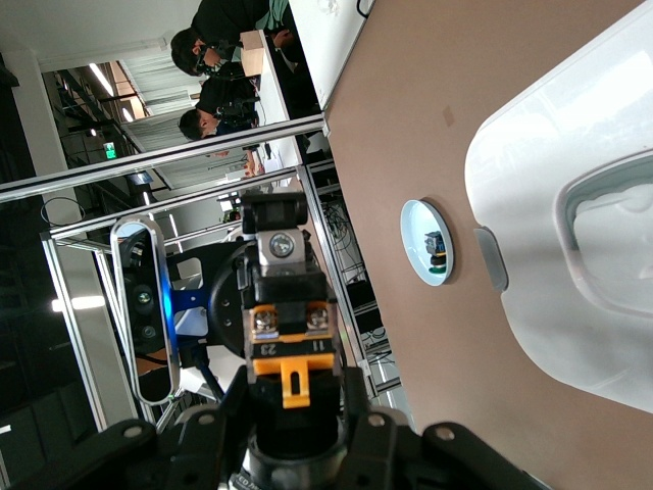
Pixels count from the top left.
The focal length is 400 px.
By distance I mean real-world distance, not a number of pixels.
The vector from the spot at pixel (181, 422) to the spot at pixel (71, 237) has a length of 213.5 cm.
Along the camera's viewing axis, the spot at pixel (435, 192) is 76.0 cm out.
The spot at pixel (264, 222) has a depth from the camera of 15.0 cm.
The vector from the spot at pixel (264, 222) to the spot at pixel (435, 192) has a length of 65.9 cm.
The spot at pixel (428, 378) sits 107.6 cm from the camera.
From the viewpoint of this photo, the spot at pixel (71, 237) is 188.9 cm away.
